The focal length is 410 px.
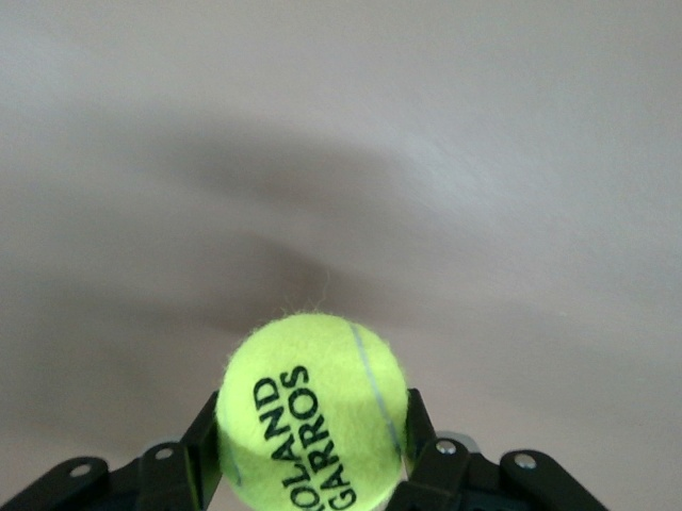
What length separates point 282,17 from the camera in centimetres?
25.1

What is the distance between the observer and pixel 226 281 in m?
0.288

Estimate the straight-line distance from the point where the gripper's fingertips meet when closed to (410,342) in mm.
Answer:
138

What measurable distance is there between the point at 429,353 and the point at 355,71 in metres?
0.195

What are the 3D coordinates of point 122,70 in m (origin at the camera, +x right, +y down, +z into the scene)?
(-0.142, -0.120, 0.262)

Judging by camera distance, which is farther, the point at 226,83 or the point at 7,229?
the point at 7,229

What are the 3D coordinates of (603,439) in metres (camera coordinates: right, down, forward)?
(0.190, 0.133, 0.298)

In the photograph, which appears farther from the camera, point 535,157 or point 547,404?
point 547,404

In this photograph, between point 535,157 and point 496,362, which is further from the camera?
point 496,362

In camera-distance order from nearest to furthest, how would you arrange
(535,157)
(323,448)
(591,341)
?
1. (323,448)
2. (535,157)
3. (591,341)

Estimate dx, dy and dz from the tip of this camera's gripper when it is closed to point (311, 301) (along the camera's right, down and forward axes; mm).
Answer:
(-11, -29, 124)

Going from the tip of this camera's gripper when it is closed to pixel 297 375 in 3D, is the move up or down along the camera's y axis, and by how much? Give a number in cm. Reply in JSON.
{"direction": "up", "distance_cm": 2.5}

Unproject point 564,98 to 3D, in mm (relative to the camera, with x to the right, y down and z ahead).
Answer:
(136, -98, 252)

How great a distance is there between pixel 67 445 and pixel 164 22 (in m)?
0.320

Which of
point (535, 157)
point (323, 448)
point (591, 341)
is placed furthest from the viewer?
point (591, 341)

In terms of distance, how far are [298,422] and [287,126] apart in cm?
19.8

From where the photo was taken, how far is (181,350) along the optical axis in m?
0.300

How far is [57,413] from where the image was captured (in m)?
0.316

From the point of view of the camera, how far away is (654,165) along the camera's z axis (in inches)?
10.14

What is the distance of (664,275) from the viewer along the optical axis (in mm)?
271

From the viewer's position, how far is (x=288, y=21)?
0.251 meters

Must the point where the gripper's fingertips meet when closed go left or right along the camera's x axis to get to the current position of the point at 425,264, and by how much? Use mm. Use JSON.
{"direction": "right", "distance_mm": 66}

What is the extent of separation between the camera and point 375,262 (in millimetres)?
279

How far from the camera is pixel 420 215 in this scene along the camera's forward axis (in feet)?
0.891

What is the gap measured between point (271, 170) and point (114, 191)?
109mm

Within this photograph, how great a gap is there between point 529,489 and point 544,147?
22.2 cm

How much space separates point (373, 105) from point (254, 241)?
118mm
